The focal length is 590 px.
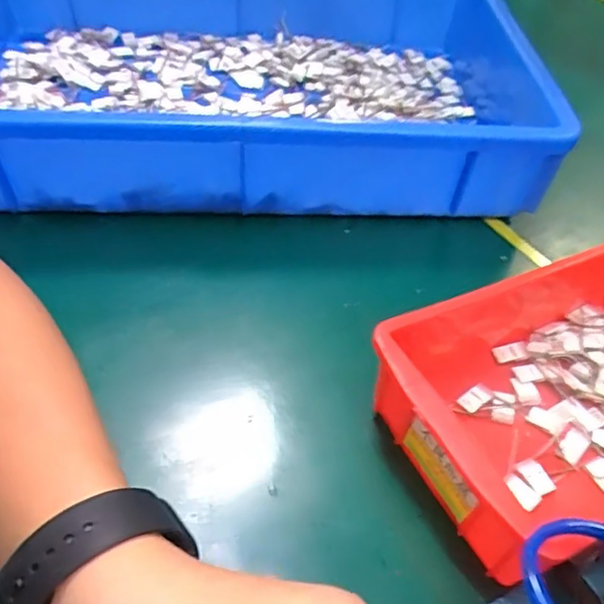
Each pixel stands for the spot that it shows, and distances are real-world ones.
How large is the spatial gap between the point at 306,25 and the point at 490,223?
293 millimetres

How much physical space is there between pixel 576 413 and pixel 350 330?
5.50 inches

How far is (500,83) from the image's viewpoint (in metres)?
0.586

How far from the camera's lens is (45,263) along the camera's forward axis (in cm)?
37.5

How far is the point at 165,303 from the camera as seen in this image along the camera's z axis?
36.3 cm

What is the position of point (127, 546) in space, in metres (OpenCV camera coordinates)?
(-0.059, 0.083, 0.190)

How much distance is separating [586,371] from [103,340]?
28.2 cm

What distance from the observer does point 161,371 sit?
1.093ft

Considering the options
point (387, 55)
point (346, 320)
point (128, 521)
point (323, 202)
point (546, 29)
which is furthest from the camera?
point (546, 29)

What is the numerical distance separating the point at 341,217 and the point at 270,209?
0.051 meters

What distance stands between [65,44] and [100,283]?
25.6 centimetres

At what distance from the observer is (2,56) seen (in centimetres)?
51.2

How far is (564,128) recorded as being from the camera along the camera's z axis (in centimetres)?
39.1

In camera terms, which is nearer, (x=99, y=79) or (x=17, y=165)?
(x=17, y=165)

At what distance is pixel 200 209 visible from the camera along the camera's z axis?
1.378ft

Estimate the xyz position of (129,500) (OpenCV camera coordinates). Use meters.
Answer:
(-0.063, 0.073, 0.209)

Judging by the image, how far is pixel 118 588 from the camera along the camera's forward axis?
17.9cm

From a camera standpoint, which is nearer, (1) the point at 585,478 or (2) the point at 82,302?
(1) the point at 585,478

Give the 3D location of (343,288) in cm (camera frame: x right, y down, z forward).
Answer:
(2.7, -0.7, 38.5)

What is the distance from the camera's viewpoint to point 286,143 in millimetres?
372

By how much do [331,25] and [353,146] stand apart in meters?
0.290

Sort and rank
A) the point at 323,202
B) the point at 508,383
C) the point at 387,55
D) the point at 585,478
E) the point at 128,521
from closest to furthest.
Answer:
the point at 128,521, the point at 585,478, the point at 508,383, the point at 323,202, the point at 387,55
